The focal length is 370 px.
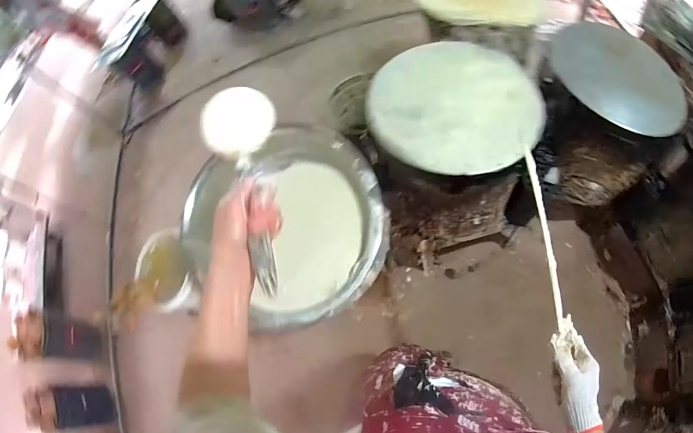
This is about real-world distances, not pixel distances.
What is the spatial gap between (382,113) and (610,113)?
0.559 meters

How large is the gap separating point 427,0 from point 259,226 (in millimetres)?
919

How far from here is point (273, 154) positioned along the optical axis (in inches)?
37.95

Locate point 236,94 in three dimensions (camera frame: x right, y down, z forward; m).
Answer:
(-0.168, -0.195, 0.536)

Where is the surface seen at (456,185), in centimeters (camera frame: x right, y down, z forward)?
(22.8, -7.0, 75.1)

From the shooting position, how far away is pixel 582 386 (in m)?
0.393

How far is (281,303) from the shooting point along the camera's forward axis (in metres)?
0.875

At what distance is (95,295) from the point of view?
5.863 ft

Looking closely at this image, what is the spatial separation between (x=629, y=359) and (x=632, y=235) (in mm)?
535

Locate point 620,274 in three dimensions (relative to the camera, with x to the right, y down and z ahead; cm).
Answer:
(112.2, 17.4, 120.1)

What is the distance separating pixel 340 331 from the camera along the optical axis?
1.398 metres

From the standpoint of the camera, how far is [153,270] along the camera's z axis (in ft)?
3.426

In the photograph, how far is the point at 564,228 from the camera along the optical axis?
138.3 centimetres

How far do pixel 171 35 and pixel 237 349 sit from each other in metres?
2.591

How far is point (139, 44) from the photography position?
247.3 centimetres

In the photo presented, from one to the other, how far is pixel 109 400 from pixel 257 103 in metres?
1.789

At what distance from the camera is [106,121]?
2.215m

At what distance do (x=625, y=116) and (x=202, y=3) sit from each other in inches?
100.07
